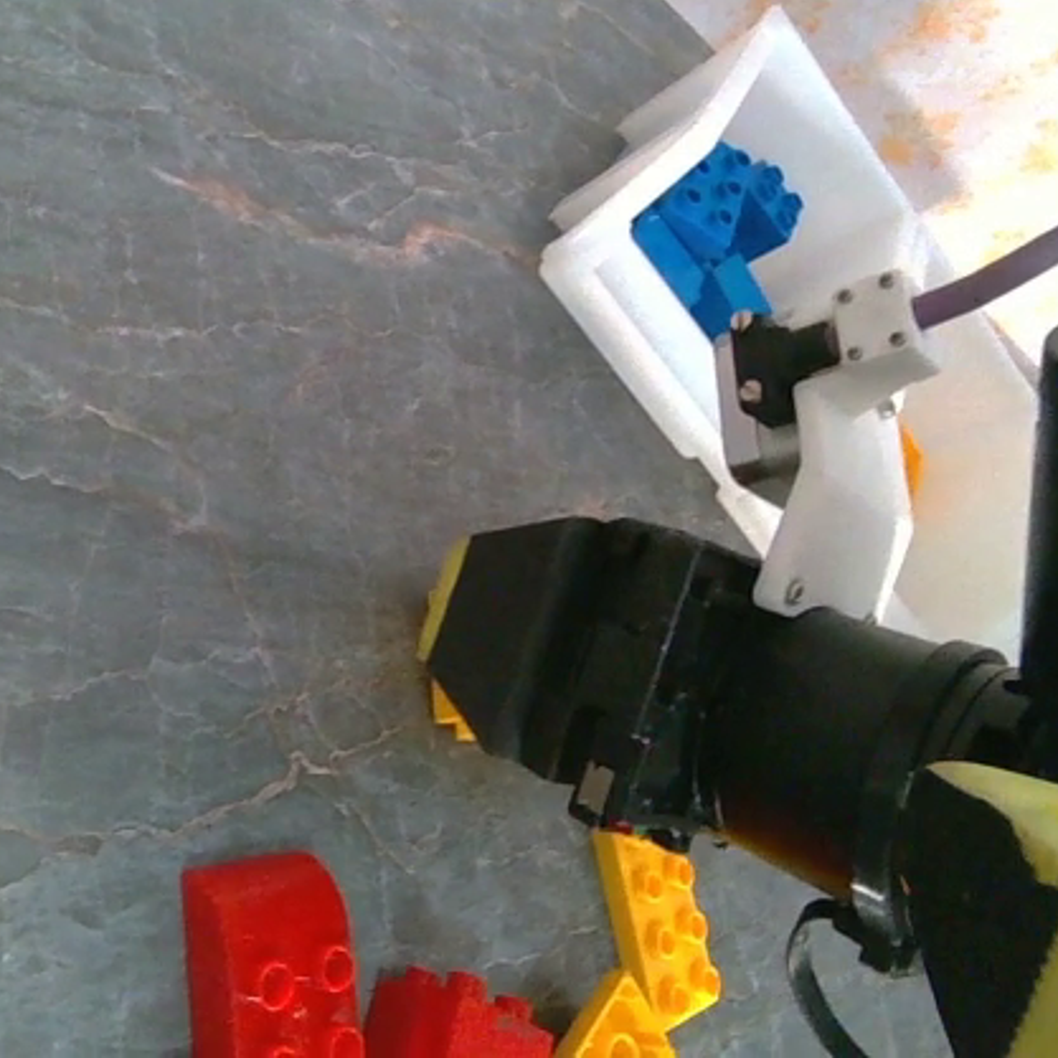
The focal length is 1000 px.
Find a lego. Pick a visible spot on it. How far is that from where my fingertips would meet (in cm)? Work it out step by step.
Where the fingertips would meet: pixel (406, 820), depth ~ 9.4 cm
Lego: pixel (267, 924), depth ~ 21.5 cm
Ahead = object depth - fingertip depth = 21.5 - 9.4 = 12.1 cm
Right of the fingertips ~ -2.8 cm
Down from the fingertips ~ 6.8 cm
Distance = sqrt(ahead**2 + right**2 + down**2) = sqrt(12.1**2 + (-2.8)**2 + 6.8**2) = 14.2 cm
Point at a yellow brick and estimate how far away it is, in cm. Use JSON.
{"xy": [663, 929], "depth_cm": 29.7}
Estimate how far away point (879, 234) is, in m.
0.445
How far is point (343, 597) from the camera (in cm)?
27.9
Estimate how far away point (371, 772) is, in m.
0.266
